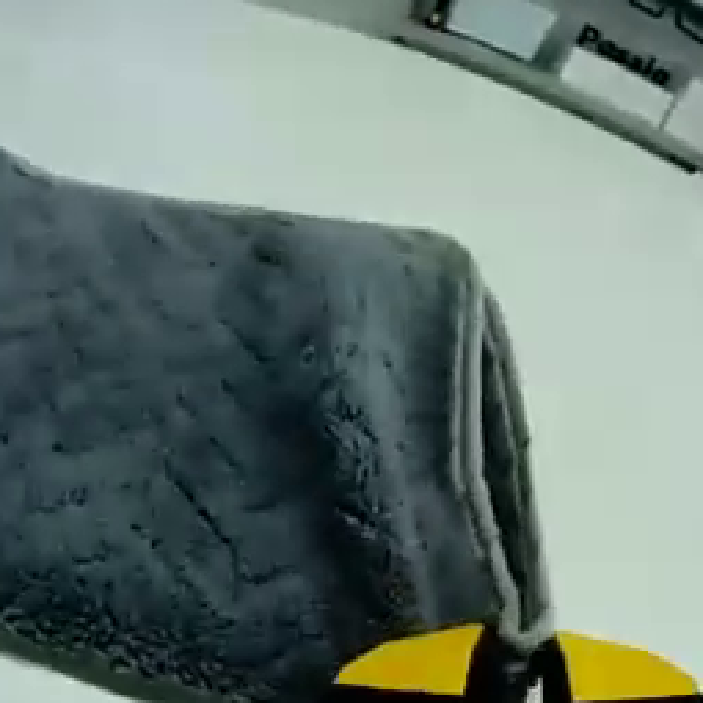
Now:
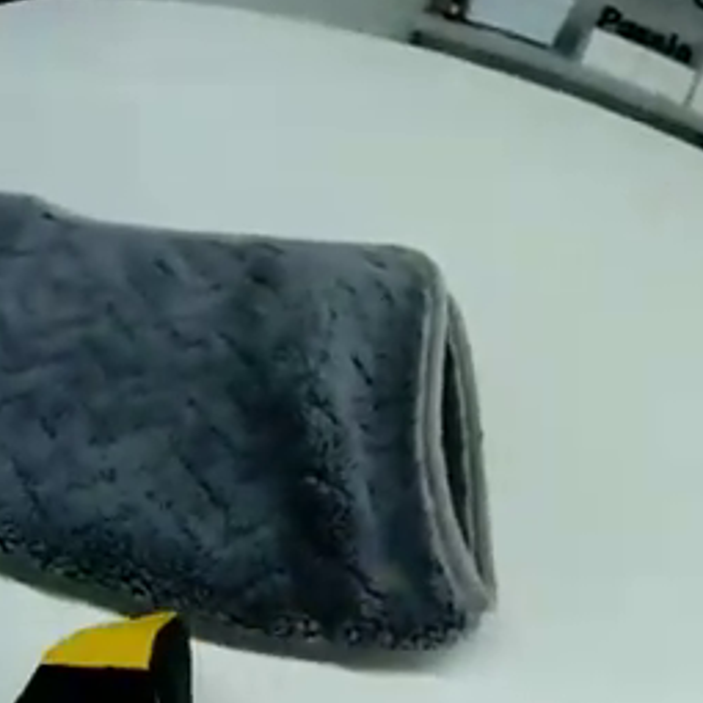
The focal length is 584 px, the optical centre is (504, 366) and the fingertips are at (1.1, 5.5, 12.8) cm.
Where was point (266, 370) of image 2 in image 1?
[281, 368]
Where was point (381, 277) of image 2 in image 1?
[409, 262]
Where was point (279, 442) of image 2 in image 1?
[310, 466]
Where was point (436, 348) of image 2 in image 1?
[473, 352]
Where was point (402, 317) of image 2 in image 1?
[435, 312]
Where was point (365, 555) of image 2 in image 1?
[425, 621]
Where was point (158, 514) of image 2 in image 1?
[148, 556]
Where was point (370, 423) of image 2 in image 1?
[405, 442]
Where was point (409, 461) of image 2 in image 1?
[451, 497]
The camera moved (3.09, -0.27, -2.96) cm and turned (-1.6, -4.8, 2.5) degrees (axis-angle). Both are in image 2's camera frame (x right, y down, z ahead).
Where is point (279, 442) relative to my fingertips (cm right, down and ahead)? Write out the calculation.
In image 1: (310, 466)
Lens distortion: small
With the camera's turn undone = (310, 466) rotated by (1.6, 4.8, -2.5) degrees = (368, 454)
Parallax in x = 368 - 279 = 89 px
Pixels from centre = 368 - 504 = -136 px
Depth = (focal length * move right - pixels from centre * move ahead) / parallax = (584 * 3.09 - (-136) * (-2.96)) / 89 = (1804.56 - 402.56) / 89 = 1402 / 89 = 15.8 cm
Right of the camera ≈ -6.4 cm
Down from the camera ≈ 2.2 cm
From the fingertips = (right, down, depth) - fingertips = (-6.4, 2.2, 15.8) - (1.1, 5.5, 12.8) = (-7.5, -3.3, 3.0) cm
Between the fingers? no
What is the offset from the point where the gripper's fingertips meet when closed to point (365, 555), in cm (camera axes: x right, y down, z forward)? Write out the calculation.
In image 1: (425, 621)
Lens distortion: large, but it has little effect on this depth
With the camera's turn undone = (425, 621) rotated by (1.6, 4.8, -2.5) degrees = (486, 602)
Parallax in x = 486 - 365 = 121 px
Pixels from centre = 486 - 504 = -18 px
Depth = (focal length * move right - pixels from centre * move ahead) / parallax = (584 * 3.09 - (-18) * (-2.96)) / 121 = (1804.56 - 53.28) / 121 = 1751.28 / 121 = 14.5 cm
Right of the camera ≈ -3.7 cm
Down from the camera ≈ 5.0 cm
From the fingertips = (right, down, depth) - fingertips = (-3.7, 5.0, 14.5) - (1.1, 5.5, 12.8) = (-4.8, -0.5, 1.7) cm
Between the fingers? no
